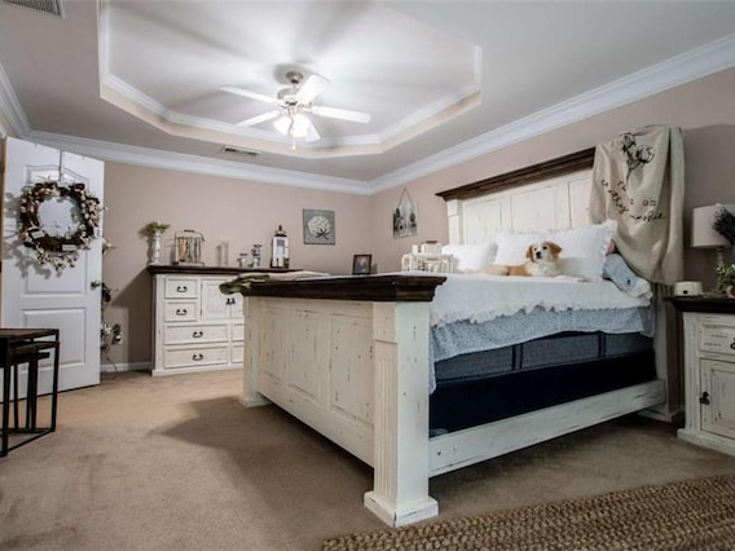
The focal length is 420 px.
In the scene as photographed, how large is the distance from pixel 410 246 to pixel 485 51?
2.76m

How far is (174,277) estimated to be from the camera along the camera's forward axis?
4160 millimetres

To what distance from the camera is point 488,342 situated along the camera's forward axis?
1766mm

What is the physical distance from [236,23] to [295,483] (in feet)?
8.59

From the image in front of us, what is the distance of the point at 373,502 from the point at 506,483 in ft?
2.00

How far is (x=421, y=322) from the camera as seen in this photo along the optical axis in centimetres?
149

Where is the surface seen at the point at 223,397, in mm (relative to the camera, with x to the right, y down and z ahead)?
(-1084, 918, 3138)

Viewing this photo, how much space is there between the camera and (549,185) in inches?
141

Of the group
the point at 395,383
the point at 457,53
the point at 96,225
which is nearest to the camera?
the point at 395,383

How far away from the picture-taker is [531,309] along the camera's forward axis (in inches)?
74.5

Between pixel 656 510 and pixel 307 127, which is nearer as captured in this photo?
pixel 656 510

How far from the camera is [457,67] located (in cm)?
314

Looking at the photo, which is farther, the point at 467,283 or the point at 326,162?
the point at 326,162

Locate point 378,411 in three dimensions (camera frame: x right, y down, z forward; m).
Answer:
(0.04, 0.49, 1.51)

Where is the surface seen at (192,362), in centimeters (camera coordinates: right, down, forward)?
(-177, 88, 421)

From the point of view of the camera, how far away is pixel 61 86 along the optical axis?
3.08 metres

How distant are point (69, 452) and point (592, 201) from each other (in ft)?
11.7

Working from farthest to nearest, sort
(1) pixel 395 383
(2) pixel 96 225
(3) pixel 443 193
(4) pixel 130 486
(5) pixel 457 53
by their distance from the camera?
(3) pixel 443 193, (2) pixel 96 225, (5) pixel 457 53, (4) pixel 130 486, (1) pixel 395 383

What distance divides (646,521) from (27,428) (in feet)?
9.84

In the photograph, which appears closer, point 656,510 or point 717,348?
point 656,510

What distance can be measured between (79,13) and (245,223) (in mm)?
2914

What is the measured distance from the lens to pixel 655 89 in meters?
2.89

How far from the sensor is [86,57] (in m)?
2.71
